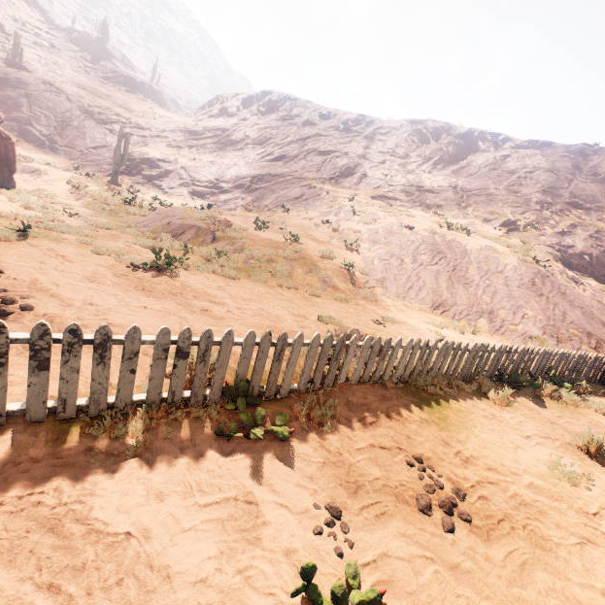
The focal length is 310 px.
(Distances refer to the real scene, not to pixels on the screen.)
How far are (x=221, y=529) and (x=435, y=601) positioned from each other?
1.77 metres

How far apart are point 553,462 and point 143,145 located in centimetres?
4703

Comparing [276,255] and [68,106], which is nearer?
[276,255]

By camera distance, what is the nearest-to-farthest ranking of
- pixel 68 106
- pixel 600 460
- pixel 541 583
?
pixel 541 583, pixel 600 460, pixel 68 106

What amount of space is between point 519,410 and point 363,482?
4332 millimetres

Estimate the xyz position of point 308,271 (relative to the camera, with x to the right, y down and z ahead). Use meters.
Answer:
(0.22, -1.20, 11.90)

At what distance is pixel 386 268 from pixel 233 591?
1365 centimetres

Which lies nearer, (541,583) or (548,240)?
(541,583)

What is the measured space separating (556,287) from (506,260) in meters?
2.45

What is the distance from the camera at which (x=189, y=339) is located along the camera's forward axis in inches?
136

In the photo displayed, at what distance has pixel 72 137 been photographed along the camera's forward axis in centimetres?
3599

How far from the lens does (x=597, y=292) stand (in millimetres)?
18095

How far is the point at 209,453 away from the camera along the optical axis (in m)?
3.18

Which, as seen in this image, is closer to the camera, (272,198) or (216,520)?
(216,520)

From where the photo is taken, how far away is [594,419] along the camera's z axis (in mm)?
6805

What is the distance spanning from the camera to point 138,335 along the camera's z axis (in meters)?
3.16

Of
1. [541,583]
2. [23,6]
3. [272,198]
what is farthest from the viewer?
[23,6]

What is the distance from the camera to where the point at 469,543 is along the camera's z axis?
120 inches

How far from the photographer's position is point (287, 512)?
9.23 feet

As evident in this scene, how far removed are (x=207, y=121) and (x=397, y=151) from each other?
34.0m

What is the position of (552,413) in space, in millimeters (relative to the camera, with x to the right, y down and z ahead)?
(5114, 2265, 6396)

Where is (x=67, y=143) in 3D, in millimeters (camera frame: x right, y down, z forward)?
(-26847, -18214, 35335)

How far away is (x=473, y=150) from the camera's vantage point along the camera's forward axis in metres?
39.9
